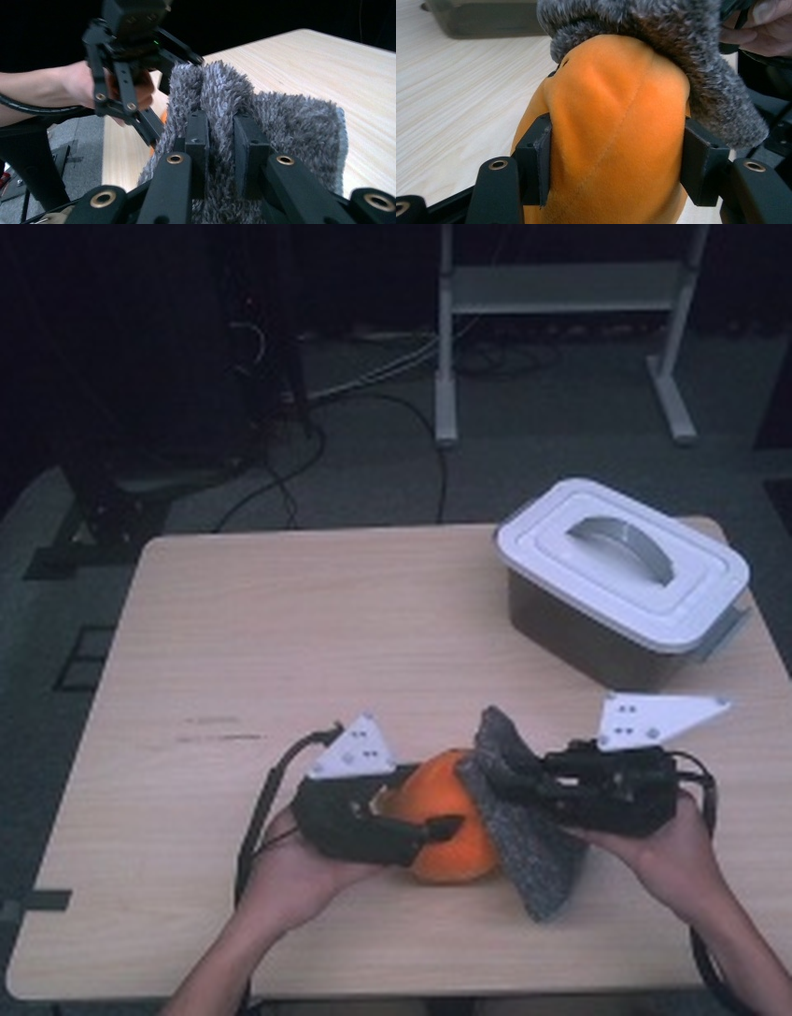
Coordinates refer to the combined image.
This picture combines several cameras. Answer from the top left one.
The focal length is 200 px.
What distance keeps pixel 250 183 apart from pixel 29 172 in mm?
488

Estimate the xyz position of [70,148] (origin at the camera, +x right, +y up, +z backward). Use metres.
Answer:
(-0.856, -0.248, -1.356)

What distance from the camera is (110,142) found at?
1.099 feet

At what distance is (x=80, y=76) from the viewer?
226 mm

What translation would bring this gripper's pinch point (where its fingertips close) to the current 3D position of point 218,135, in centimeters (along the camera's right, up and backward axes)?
(0.0, -0.3, 2.5)

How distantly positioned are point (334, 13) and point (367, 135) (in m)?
1.321

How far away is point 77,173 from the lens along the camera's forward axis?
117.8 centimetres

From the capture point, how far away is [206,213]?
0.084 meters

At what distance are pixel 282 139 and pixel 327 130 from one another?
0.022 m

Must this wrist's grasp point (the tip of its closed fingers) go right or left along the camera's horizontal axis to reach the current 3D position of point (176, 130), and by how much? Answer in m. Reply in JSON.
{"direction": "left", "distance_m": 0.018}

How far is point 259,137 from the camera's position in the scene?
2.87 inches

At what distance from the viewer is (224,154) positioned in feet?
0.278

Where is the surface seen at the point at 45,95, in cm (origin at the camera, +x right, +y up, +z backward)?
(-19.6, 2.1, -25.8)

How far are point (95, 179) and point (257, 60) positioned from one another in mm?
1074

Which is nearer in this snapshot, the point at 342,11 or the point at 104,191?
the point at 104,191

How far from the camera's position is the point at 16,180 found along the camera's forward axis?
1177mm

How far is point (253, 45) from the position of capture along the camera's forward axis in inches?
22.65

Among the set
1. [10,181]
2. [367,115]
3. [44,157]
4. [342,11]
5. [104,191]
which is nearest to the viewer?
[104,191]

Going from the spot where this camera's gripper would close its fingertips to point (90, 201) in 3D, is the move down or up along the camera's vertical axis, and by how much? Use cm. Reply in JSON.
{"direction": "down", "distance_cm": 1.8}

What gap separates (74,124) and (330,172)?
71.24 inches

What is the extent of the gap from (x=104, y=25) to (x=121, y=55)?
1.20 inches

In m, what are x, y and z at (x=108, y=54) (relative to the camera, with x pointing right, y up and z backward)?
(-0.075, 0.048, -0.170)

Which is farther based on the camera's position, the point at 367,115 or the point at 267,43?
the point at 267,43

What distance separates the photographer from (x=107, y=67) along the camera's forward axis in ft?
0.570

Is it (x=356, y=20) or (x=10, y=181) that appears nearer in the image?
(x=10, y=181)

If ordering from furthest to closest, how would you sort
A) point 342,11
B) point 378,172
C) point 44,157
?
point 342,11 > point 44,157 > point 378,172

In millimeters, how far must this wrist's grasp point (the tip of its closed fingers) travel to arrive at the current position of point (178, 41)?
177
